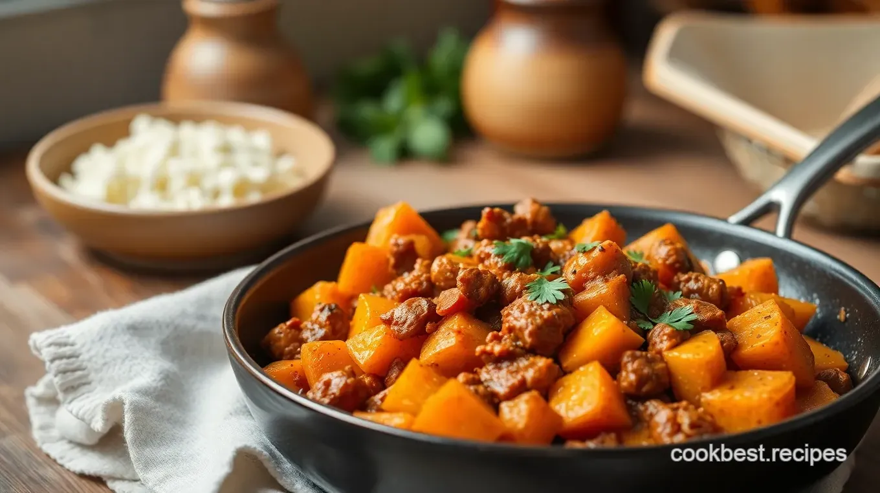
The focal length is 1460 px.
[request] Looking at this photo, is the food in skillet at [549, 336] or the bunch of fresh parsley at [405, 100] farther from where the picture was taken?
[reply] The bunch of fresh parsley, I'd say.
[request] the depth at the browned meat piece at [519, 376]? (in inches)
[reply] I'd estimate 21.4in.
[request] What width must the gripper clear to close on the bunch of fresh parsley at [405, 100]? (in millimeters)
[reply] The bunch of fresh parsley at [405, 100]: about 101mm.
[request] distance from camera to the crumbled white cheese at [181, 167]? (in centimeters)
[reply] Around 80.7cm.
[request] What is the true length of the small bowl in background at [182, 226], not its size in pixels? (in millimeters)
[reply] Roughly 155mm.
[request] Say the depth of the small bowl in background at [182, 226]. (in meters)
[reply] It's 0.755m away.
